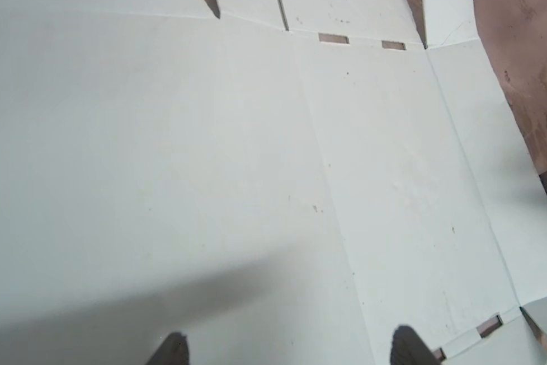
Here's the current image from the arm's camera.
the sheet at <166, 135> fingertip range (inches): 3.1
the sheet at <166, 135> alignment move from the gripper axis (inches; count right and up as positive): [-1.7, 1.1]
